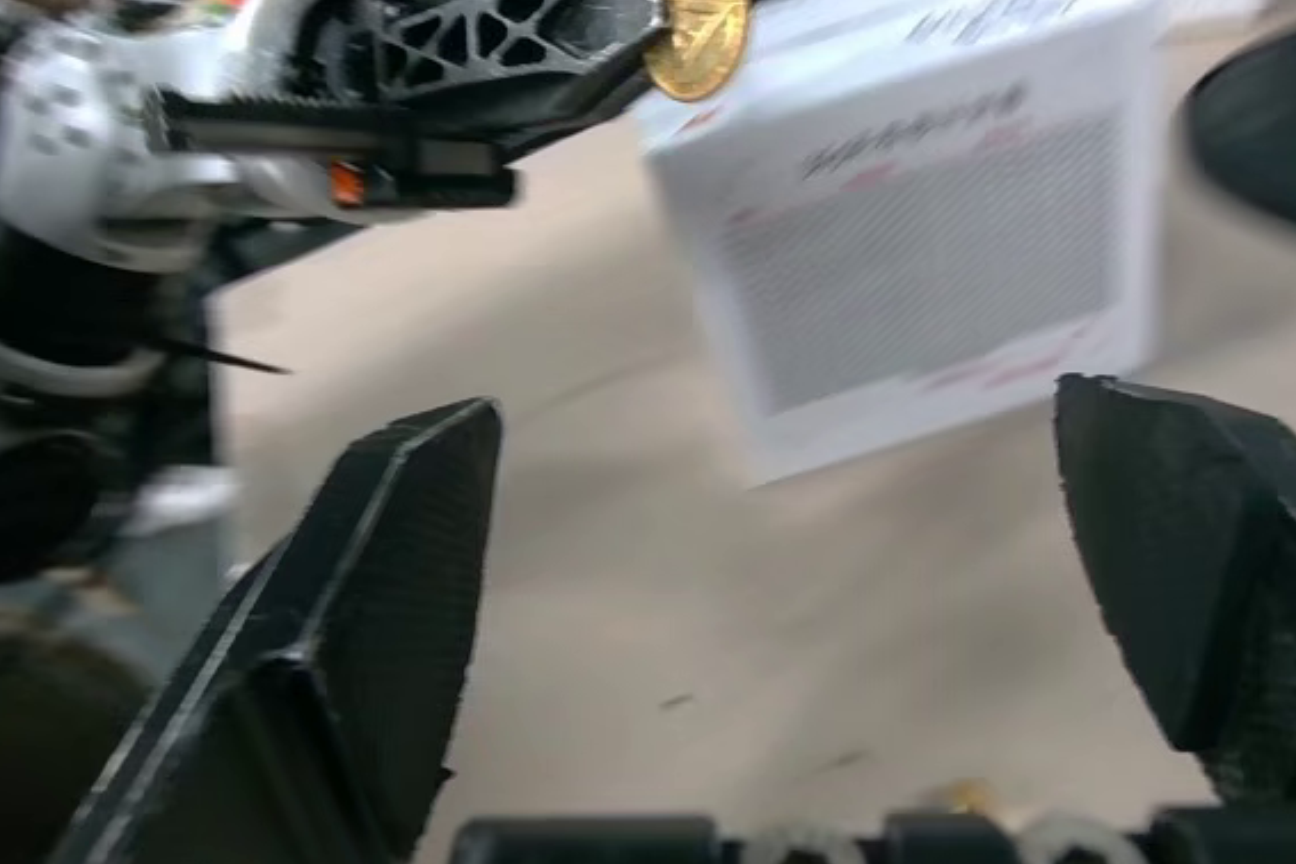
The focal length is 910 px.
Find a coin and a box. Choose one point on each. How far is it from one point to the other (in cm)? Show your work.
Coin: pixel (702, 28), depth ≈ 16.0 cm
Box: pixel (920, 213), depth ≈ 31.2 cm
Offset in the image plane ≈ 7.8 cm
Depth offset = 31.2 - 16.0 = 15.2 cm
Total distance = √(offset in the image plane² + depth offset²) = √(7.8² + 15.2²) = 17.1 cm
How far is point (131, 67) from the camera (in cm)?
26.4
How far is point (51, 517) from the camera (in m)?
0.332
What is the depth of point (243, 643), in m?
0.061
